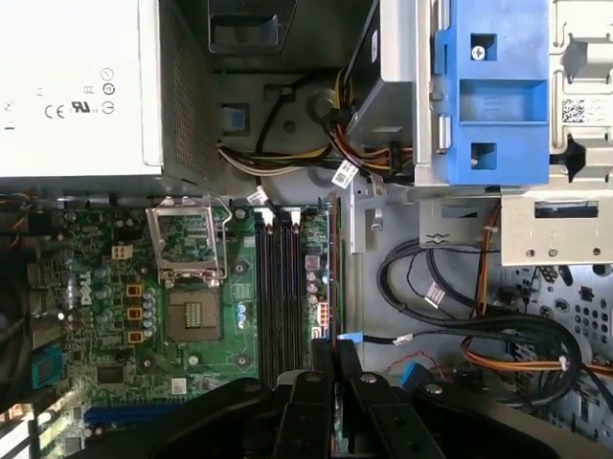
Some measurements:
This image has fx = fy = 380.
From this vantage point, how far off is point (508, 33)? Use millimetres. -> 150 millimetres
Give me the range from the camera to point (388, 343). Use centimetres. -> 30.8 centimetres
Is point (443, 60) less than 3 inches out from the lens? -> No
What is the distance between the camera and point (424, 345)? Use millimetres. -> 324 millimetres
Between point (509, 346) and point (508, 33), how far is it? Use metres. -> 0.272 metres
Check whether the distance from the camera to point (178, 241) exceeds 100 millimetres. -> Yes
